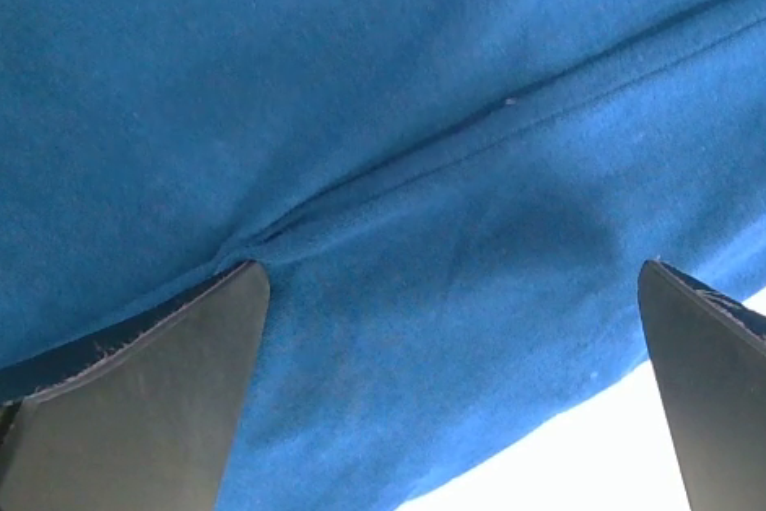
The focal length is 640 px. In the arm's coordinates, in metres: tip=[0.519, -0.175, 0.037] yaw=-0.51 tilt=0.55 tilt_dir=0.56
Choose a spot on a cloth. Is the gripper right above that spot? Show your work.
Cloth: pixel (449, 62)
Going straight down, the gripper lands at: (429, 258)
Error right in the image: about 0.005 m
Error up in the image: about 0.049 m
Image right, in the arm's axes = (cos(yaw), sin(yaw)) = (cos(-0.51), sin(-0.51)) = (0.873, -0.488)
Image up, in the arm's axes = (-sin(yaw), cos(yaw)) = (0.488, 0.873)
Move = error right * image right + error up * image up = 0.005 * (0.873, -0.488) + 0.049 * (0.488, 0.873) = (0.028, 0.040) m
Target = tip + move = (0.519, -0.175) + (0.028, 0.040) = (0.547, -0.135) m
Length of the move = sqrt(0.028^2 + 0.040^2) = 0.049 m
Lined up (within 0.02 m)? 0.049 >= 0.02, so no
